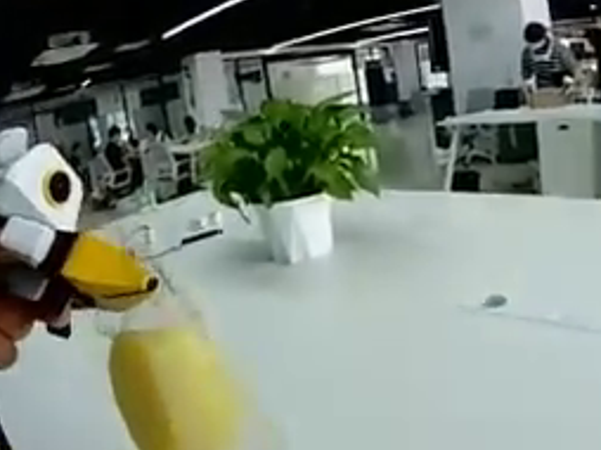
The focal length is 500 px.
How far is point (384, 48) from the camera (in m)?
5.744
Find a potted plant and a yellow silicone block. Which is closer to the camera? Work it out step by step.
Potted plant: at (294, 157), depth ≈ 89.2 cm
Yellow silicone block: at (178, 396), depth ≈ 19.4 cm
Comparison: 19.4 < 89.2
Answer: yellow silicone block
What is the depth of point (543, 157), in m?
3.133
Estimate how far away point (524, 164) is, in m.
4.024
